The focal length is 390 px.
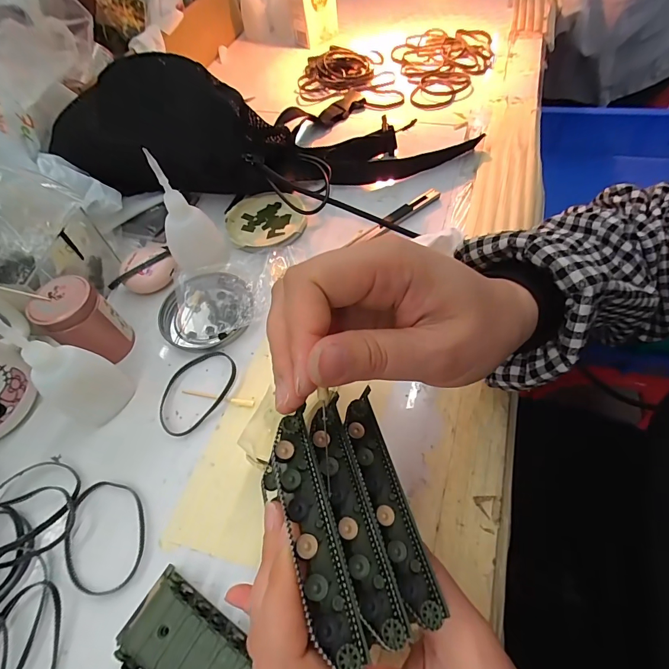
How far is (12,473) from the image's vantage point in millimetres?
273

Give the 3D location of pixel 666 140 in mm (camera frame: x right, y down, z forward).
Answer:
(520, -303, 603)

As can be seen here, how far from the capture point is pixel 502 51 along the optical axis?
54.4 centimetres

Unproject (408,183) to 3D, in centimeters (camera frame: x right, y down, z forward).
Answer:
(7.8, -15.9, 40.6)

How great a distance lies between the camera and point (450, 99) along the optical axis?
486 millimetres

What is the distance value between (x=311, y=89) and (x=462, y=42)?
0.729 ft

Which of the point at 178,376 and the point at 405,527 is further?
the point at 178,376

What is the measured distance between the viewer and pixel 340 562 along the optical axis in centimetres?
14.1

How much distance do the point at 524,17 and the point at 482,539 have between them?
30.22 inches

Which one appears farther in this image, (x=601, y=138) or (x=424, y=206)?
(x=601, y=138)

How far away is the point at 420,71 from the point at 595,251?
0.418 m

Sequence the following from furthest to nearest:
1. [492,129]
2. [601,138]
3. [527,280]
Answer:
[601,138], [492,129], [527,280]

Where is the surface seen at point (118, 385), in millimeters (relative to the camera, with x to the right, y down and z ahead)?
(-159, 37, 284)

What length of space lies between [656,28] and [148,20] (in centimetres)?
91.6

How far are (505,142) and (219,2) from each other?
0.515 metres

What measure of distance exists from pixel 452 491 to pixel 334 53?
566mm

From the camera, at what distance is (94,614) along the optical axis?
223 mm

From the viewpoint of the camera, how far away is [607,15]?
0.670 meters

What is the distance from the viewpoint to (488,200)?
1.220 feet

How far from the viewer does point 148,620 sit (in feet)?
0.687

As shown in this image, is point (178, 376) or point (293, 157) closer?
point (178, 376)

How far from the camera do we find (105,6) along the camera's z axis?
0.439 m

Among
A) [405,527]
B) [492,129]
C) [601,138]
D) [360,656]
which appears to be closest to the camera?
[360,656]
